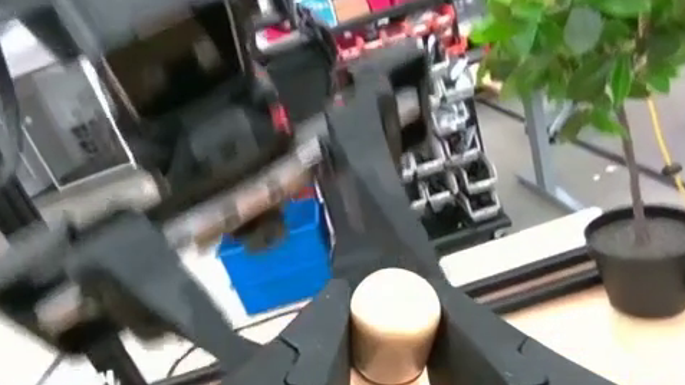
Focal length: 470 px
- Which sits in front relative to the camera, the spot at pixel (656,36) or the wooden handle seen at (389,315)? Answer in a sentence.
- Between the wooden handle seen at (389,315) and the spot at pixel (656,36), the nearer to the camera turns out to be the wooden handle seen at (389,315).
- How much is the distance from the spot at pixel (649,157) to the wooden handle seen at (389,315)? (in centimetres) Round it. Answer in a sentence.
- The vector from the spot at pixel (649,157) to the wooden handle seen at (389,315) has a length of 310 centimetres.
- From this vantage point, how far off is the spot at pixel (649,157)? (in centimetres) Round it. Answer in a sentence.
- Looking through the camera, the spot at pixel (649,157) is about 265 centimetres away.
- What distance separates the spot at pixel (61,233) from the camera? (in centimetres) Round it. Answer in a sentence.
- From the viewpoint of this photo, the spot at pixel (61,233) is 15 centimetres away.
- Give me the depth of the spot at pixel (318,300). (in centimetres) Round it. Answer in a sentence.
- The depth of the spot at pixel (318,300) is 9 centimetres.
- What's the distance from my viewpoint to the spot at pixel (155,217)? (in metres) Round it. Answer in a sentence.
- From the viewpoint of this photo, the spot at pixel (155,217) is 0.17 metres away.
